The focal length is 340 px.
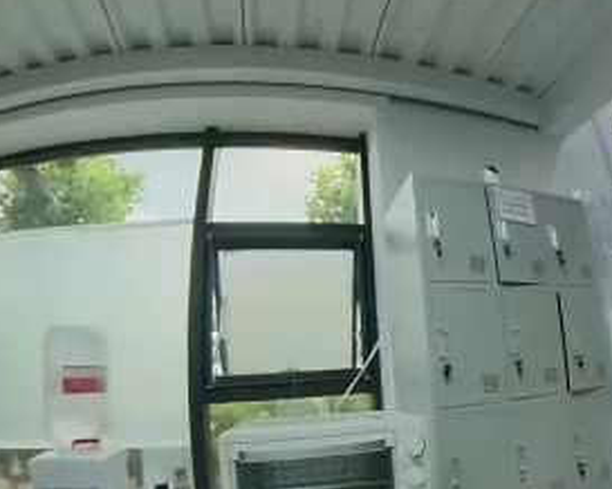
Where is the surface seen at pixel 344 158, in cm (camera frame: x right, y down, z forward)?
(22.8, -55.0, 218.5)

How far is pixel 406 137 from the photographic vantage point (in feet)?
6.138

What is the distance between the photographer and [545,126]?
1964 mm

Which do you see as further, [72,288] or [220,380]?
[72,288]

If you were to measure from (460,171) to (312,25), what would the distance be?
114.7 cm

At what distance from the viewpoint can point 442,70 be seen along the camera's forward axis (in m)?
1.977

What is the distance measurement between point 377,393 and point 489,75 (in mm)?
2094

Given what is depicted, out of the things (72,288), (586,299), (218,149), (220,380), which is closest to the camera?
(586,299)

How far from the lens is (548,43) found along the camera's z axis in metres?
1.650

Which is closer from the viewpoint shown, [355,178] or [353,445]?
[353,445]

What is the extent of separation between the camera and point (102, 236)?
1909mm

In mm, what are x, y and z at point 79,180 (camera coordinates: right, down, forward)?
(-1394, -440, 2043)

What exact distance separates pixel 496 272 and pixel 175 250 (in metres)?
1.599

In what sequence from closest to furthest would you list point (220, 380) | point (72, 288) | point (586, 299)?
point (586, 299) → point (220, 380) → point (72, 288)

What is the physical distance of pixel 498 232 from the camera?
1.194m

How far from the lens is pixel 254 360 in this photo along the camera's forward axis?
1.766 m

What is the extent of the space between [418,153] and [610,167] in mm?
1668

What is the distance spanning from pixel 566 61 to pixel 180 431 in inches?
121.98

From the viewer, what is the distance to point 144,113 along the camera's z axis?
197.1cm

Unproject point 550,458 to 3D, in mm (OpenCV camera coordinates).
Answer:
(879, 756, 857)

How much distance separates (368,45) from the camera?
75.48 inches

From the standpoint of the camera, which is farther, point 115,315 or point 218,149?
point 218,149

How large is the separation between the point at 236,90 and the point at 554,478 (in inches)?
94.20
